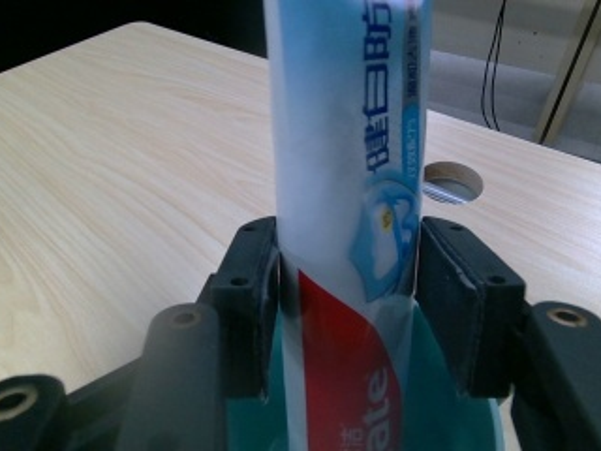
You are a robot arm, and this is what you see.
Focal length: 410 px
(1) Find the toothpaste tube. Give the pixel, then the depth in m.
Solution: (348, 188), 0.08 m
